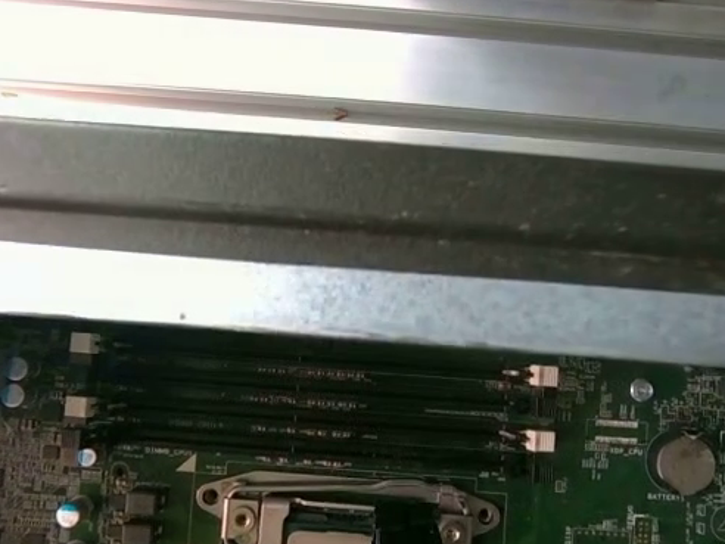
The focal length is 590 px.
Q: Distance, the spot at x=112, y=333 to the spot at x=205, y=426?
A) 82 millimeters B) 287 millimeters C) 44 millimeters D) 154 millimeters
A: C
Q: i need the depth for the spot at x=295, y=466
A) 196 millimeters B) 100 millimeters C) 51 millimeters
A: A
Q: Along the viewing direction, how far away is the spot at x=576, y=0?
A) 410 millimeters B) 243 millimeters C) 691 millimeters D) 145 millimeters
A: B
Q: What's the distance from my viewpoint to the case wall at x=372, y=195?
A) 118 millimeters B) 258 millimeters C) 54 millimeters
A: C
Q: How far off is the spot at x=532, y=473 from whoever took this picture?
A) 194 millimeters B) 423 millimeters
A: A
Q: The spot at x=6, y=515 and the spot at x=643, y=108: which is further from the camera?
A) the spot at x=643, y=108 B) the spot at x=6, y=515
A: A
